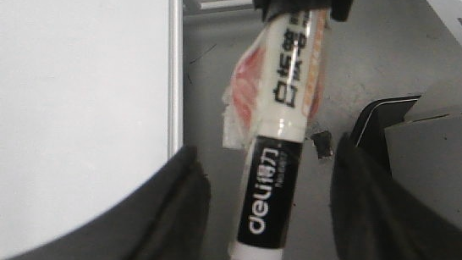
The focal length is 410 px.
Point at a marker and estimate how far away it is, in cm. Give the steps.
Position in the image: (290, 69)
Edges: (249, 150), (300, 159)
Size in the image = √((300 − 249)² + (159 − 150)²) = 52 px
True size ≈ 1.4 cm
Distance from the camera = focal length × true size ÷ size in the image = 410 × 1.4 ÷ 52 = 11.0 cm
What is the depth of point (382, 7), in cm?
118.5
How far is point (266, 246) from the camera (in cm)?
10.8
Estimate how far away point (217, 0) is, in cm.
120.4
